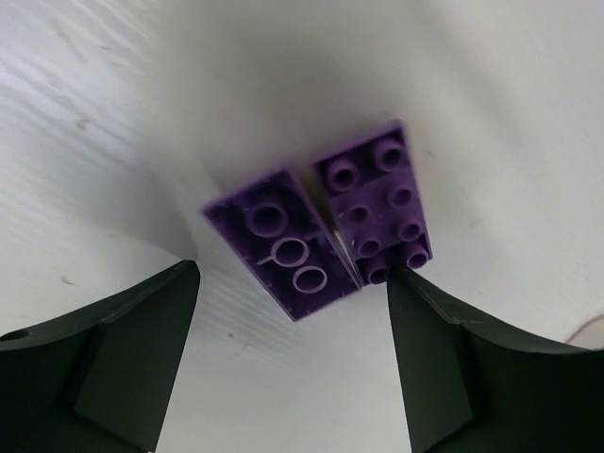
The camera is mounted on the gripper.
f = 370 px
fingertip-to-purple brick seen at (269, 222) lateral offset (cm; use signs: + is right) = -0.5
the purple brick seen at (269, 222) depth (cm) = 12.5
